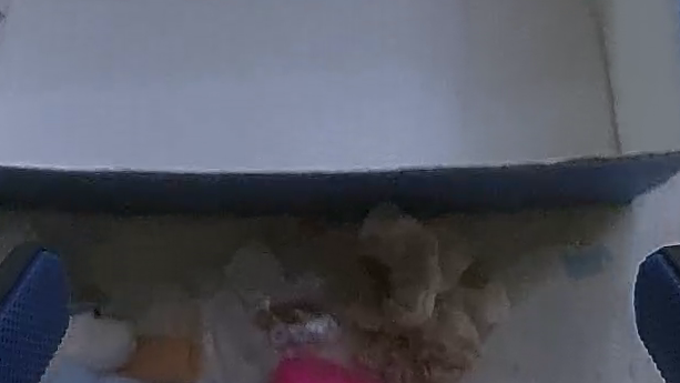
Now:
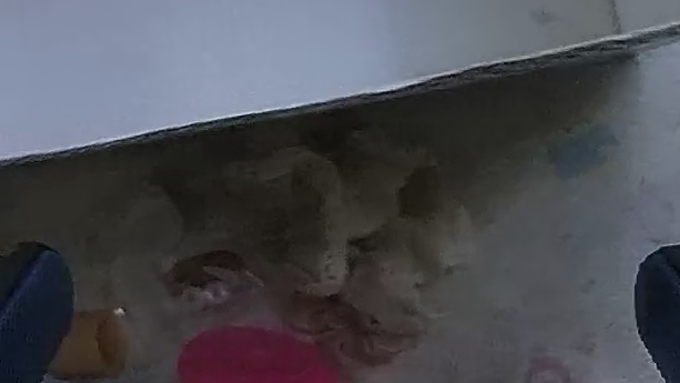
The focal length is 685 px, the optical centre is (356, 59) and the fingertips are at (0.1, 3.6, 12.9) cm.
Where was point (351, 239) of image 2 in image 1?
[435, 288]
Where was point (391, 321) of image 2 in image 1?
[453, 351]
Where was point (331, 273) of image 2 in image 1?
[424, 304]
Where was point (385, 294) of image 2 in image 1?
[453, 331]
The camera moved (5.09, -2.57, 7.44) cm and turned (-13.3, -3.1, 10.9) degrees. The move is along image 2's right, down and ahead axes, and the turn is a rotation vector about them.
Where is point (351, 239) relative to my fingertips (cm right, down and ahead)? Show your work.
Match in image 1: (435, 288)
Lens distortion: small
Without the rotation = (435, 288) rotated by (13.3, 3.1, -10.9) degrees = (494, 102)
Disparity in x = 494 - 351 = 143 px
Pixels from centre = 494 - 356 = 138 px
Depth = (focal length × move right - pixels from centre × move ahead) / disparity = (685 × 5.09 - 138 × 7.44) / 143 = (3486.65 - 1026.72) / 143 = 2459.93 / 143 = 17.2 cm
Right of the camera = (x - centre x) × depth / focal length = (351 - 356) × 17.2 / 685 = -0.1 cm
Down from the camera = (y - centre y) × depth / focal length = (239 - 59) × 17.2 / 685 = 4.5 cm
Offset = (right, down, depth) - fingertips = (-0.1, 4.5, 17.2) - (0.1, 3.6, 12.9) = (-0.2, 0.9, 4.3) cm
Would closing now pinch that exact spot? no
